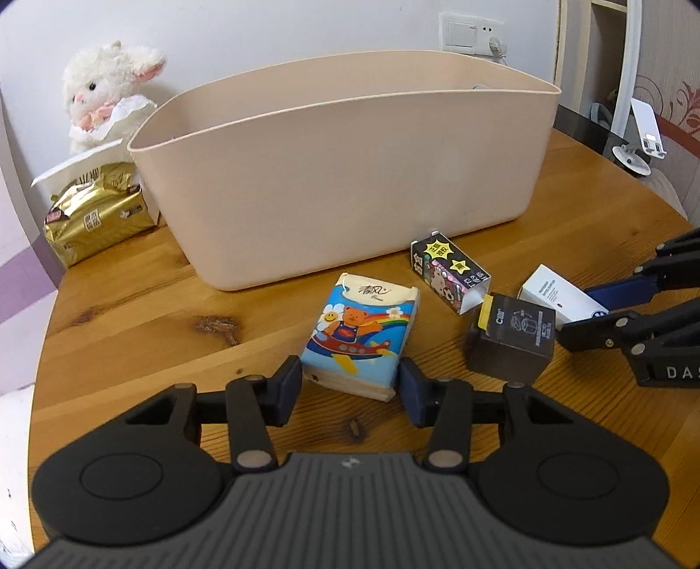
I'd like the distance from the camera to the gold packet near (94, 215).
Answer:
0.254 meters.
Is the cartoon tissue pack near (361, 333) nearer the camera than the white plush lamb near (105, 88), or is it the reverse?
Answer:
The cartoon tissue pack.
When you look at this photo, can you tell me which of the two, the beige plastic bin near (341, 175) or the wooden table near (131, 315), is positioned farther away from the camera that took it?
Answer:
The wooden table.
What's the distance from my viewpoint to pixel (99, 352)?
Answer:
0.192 meters.
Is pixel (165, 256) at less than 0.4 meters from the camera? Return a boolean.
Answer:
True
